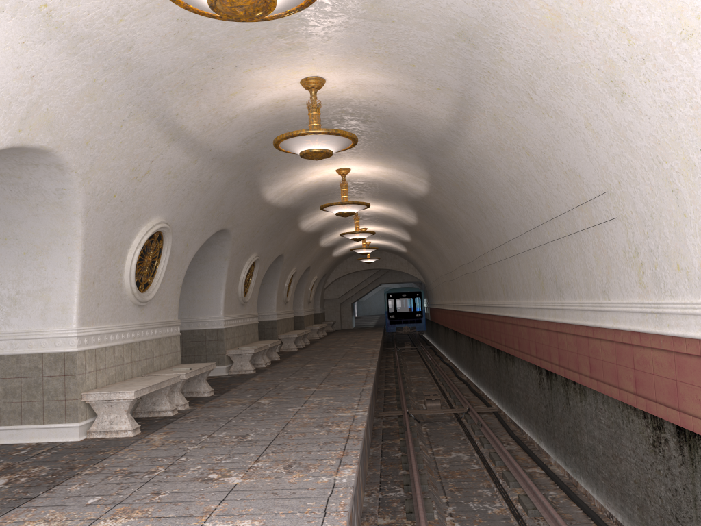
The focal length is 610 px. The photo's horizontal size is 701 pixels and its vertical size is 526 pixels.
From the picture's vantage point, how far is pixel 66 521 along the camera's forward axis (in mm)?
4008

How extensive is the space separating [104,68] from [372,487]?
575 cm

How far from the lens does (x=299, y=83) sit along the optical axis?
7290 mm

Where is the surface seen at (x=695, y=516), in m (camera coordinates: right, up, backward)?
(2.60, -1.91, -4.58)

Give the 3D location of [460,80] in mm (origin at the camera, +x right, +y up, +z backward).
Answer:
(1121, 1861, -6192)

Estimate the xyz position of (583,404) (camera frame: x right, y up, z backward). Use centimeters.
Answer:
(274, -166, -714)

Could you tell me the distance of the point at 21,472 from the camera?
5.38 meters

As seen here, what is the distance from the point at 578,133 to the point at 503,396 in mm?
8199

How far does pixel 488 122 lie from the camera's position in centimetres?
675

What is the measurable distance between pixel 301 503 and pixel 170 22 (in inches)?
158

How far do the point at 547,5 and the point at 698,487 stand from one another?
3.66 m

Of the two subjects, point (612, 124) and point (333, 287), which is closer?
point (612, 124)

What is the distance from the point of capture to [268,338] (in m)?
18.7

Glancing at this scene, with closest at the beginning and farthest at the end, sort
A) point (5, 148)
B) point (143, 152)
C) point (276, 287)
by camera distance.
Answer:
point (5, 148)
point (143, 152)
point (276, 287)

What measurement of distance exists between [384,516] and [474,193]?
5189 millimetres

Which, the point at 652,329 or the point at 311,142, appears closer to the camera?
the point at 652,329

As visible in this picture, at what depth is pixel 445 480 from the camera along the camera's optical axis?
328 inches

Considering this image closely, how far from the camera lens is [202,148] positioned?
798 centimetres

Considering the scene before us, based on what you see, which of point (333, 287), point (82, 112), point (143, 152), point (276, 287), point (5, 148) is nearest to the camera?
point (5, 148)

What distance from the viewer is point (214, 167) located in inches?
347

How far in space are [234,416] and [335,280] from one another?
945 inches

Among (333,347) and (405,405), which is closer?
(405,405)

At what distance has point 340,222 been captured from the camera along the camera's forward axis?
19126 millimetres
